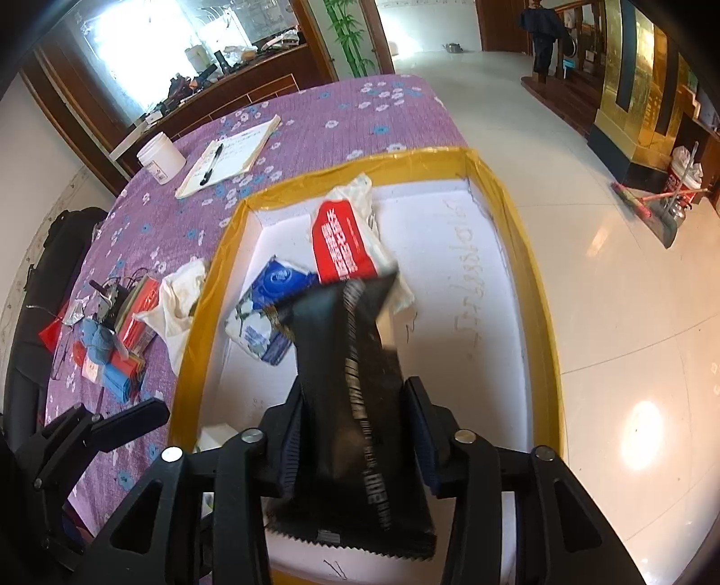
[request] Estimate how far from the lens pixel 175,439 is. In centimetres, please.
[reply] It's roughly 15.3 cm from the lens.
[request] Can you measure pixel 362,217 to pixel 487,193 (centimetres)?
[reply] Just about 9.6 cm.
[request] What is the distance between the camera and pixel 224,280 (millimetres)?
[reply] 224 mm, roughly.
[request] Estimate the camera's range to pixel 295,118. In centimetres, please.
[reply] Pixel 295,118 sits about 41.6 cm away.
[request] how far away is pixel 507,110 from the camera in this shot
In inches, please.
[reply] I'd say 58.8 in.
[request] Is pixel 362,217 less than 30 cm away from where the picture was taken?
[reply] Yep
